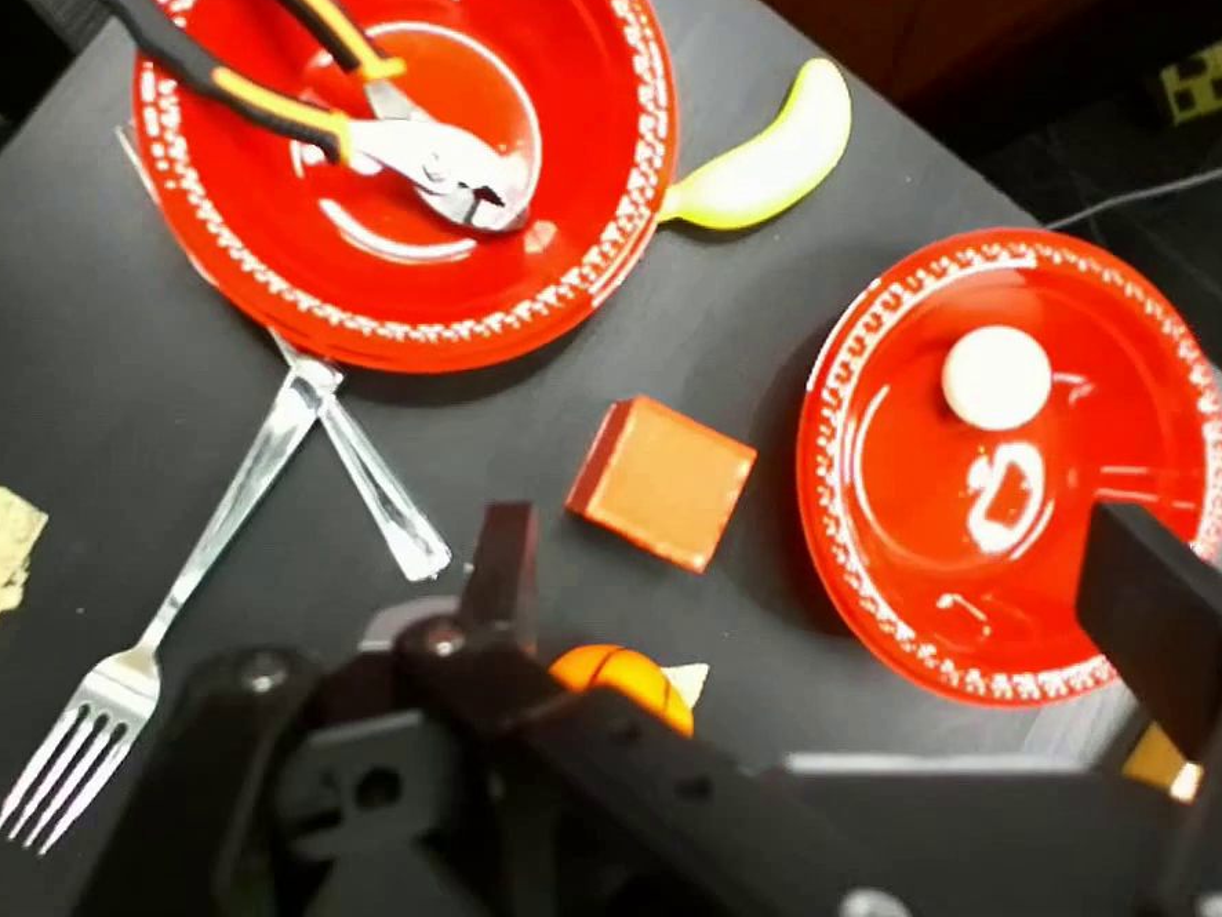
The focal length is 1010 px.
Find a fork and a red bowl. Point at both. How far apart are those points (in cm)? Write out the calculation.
Fork: at (82, 753), depth: about 36.0 cm
Red bowl: at (945, 505), depth: about 42.8 cm
Difference in the image plane: about 34.0 cm
Depth difference = 42.8 - 36.0 = 6.8 cm
Total distance = sqrt(difference in the image plane^2 + depth difference^2) = sqrt(34.0^2 + 6.8^2) = 34.7 cm
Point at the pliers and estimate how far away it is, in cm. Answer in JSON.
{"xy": [468, 184], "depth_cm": 37.1}
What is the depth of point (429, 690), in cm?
10.6
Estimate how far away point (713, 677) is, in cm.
40.9
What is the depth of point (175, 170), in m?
0.322
